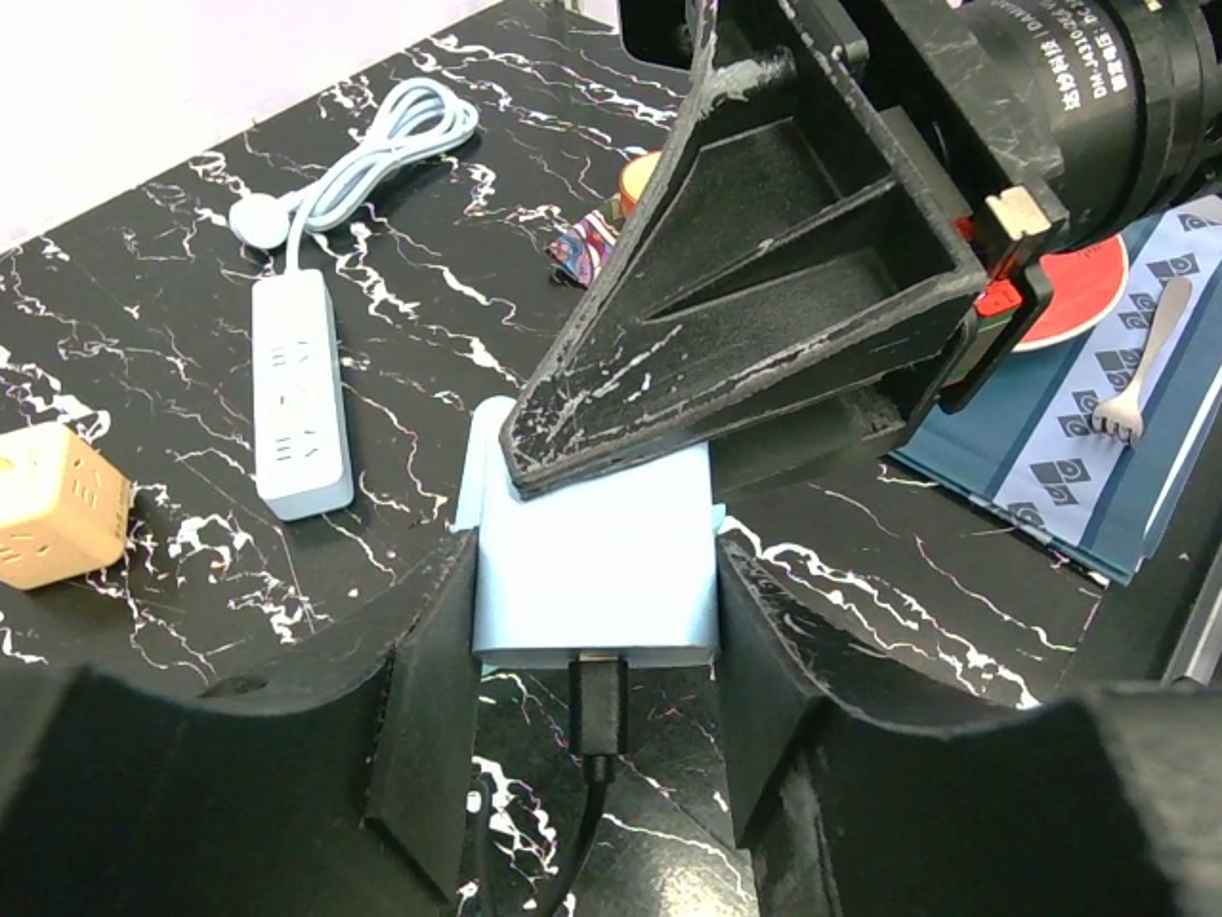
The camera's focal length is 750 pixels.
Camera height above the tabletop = 34.2 centimeters
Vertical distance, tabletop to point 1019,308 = 25.0 centimeters
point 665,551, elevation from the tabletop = 22.9 centimeters
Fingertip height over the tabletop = 20.9 centimeters
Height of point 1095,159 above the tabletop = 25.8 centimeters
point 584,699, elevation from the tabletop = 21.9 centimeters
